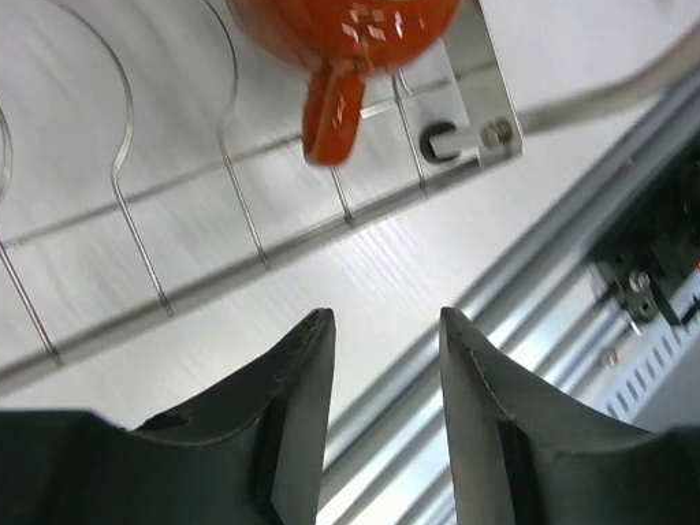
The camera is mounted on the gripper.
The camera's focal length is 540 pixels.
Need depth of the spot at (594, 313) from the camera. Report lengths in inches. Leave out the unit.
13.2
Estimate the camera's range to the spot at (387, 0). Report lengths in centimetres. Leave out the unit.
15.0
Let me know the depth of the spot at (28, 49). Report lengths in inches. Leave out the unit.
8.3
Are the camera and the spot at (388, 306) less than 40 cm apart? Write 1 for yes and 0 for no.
1
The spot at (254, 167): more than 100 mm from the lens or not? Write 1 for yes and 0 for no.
1
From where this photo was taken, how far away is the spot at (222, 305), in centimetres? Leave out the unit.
24.9
